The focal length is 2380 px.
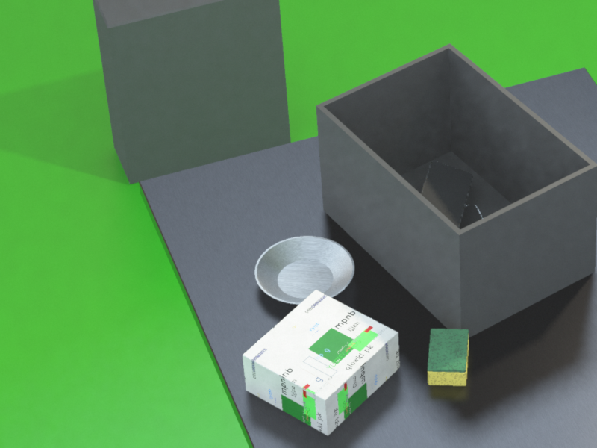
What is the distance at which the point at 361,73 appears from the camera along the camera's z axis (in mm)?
5677

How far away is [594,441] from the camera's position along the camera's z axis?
3.472m

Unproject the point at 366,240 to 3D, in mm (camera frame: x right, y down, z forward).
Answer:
(109, 27, 3789)

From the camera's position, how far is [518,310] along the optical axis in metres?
3.681

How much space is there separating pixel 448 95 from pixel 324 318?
510 millimetres

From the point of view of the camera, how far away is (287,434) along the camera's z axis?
138.55 inches

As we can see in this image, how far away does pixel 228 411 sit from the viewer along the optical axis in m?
4.876

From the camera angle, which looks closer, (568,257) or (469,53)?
(568,257)

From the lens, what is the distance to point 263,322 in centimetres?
370.0

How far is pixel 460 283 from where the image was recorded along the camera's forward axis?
3560 mm

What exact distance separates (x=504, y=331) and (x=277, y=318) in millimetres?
352

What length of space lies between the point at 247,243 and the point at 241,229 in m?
0.036

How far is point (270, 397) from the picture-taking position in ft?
11.672

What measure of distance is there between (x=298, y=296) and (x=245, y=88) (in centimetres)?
167.5

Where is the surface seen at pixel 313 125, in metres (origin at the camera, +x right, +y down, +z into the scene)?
(0.034, -0.230, 5.544)

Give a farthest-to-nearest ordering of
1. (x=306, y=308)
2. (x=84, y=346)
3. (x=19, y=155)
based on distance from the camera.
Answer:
(x=19, y=155) > (x=84, y=346) > (x=306, y=308)

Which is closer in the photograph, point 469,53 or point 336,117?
point 336,117
